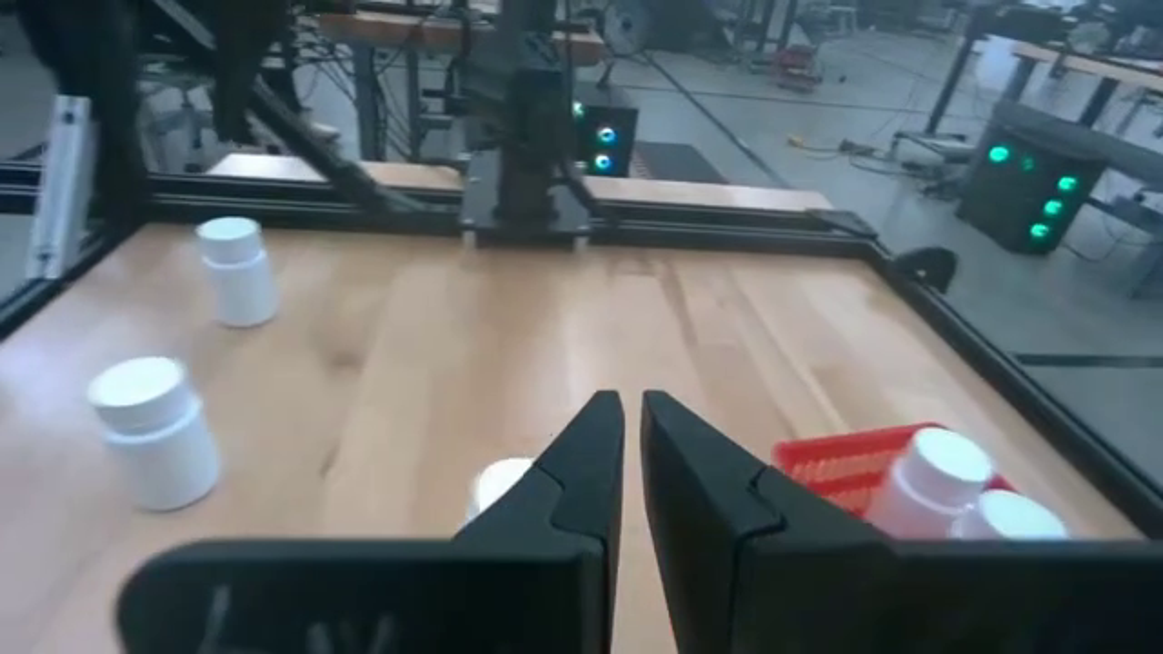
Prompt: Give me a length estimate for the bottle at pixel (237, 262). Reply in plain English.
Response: I make the bottle at pixel (237, 262) about 7.8 cm.

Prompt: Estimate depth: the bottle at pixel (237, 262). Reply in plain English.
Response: About 40.0 cm.

